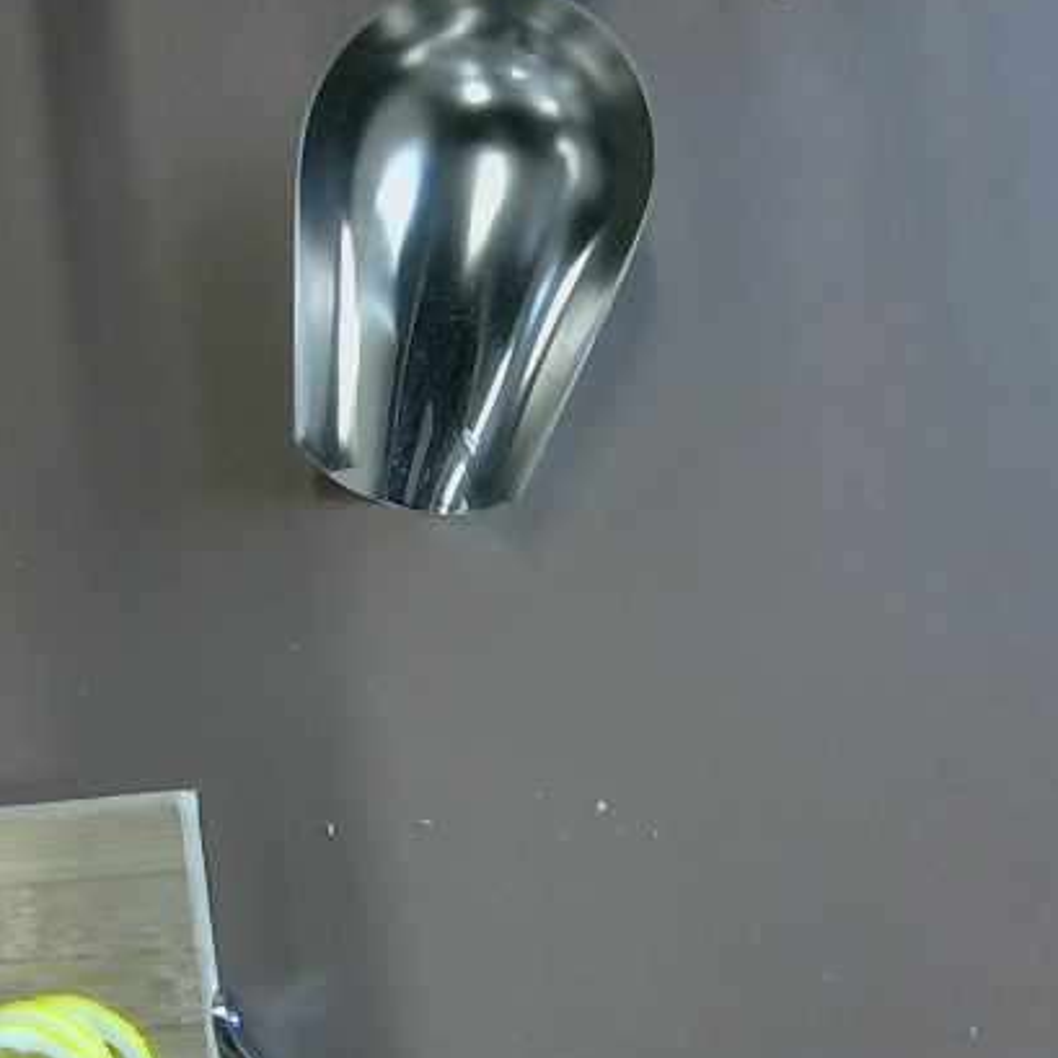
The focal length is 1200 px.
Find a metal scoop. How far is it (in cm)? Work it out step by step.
Location: (479, 133)
Opposite edges: (301, 170), (648, 188)
Apparent size = sqrt((648 - 301)**2 + (188 - 170)**2) = 347 px
Actual size ~ 9.4 cm
Distance = focal length * actual size / apparent size = 1200 * 9.4 / 347 = 32.5 cm
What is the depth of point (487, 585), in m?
0.358
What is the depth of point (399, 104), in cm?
32.9
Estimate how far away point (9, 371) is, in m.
0.375
